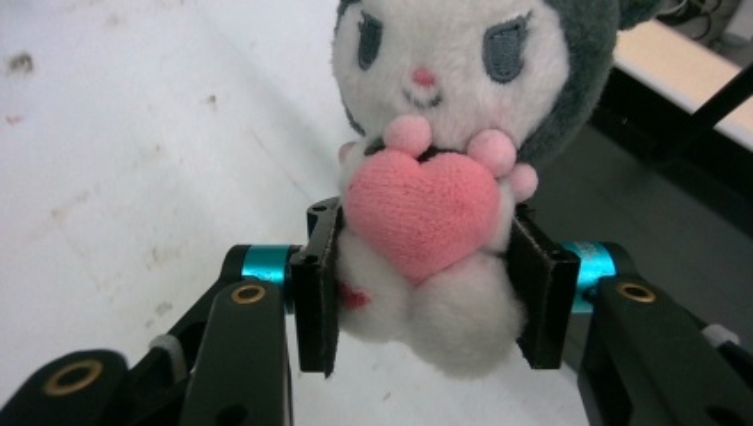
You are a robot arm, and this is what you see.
Q1. Trimming the picture strip by strip from its top, does the pink knitted heart survive longer than the plush toy?
[A] yes
[B] no
A1. A

Q2. In a y-up frame laid over the photo, is the y component of the offset vector from the pink knitted heart toward the plush toy positive or negative?
[A] negative
[B] positive
A2. B

